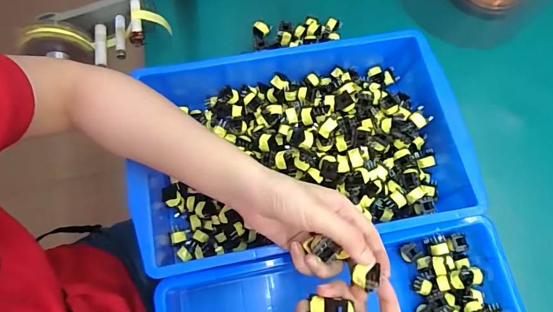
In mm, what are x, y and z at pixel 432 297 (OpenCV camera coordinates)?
(173, 157, 411)

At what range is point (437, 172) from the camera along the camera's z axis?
46.0 cm

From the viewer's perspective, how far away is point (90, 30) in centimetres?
50.1

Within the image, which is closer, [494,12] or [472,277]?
[472,277]

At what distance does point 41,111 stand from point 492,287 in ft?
1.628

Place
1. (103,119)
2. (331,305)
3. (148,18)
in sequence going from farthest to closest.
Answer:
1. (148,18)
2. (103,119)
3. (331,305)

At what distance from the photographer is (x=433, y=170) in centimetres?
46.3

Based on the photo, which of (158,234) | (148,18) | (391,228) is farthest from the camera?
(148,18)

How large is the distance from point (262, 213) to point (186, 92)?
0.231 m

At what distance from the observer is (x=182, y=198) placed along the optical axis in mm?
433

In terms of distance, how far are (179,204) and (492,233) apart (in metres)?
0.349

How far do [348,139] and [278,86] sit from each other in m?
0.116

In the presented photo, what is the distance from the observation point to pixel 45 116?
338 millimetres

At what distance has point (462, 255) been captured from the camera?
1.438ft

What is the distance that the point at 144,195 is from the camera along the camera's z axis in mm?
372

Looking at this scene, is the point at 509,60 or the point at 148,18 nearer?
the point at 148,18

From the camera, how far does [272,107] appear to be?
452mm

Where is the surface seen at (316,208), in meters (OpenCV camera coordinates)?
(0.031, 0.041, 0.290)

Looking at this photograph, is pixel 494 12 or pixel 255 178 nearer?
pixel 255 178

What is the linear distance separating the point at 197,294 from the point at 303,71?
0.298 meters

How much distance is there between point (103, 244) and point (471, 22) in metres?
0.695

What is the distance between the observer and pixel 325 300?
11.74 inches

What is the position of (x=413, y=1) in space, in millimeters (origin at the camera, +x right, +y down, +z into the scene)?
(229, -258, 626)
